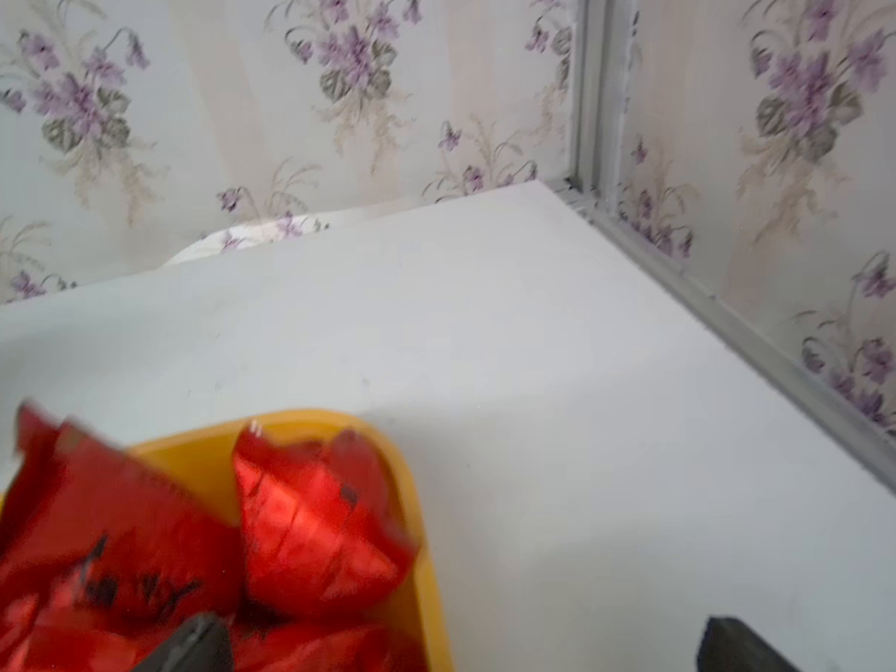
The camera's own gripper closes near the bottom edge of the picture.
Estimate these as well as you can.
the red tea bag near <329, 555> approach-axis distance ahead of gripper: 3 centimeters
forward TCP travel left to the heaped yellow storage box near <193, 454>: 7 centimeters
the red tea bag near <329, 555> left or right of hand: left
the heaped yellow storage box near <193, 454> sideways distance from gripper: left by 9 centimeters
